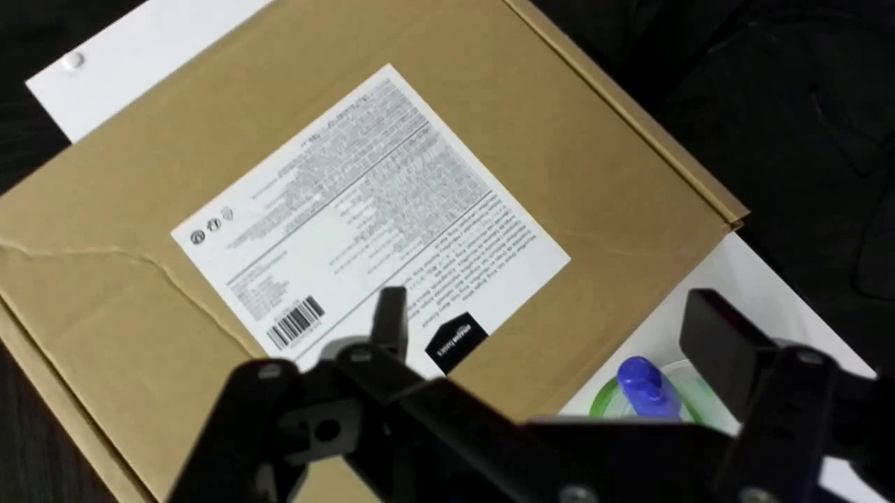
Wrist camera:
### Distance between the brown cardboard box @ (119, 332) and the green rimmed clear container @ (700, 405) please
roughly 309 mm

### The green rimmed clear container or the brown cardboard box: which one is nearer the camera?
Pretty sure it's the brown cardboard box.

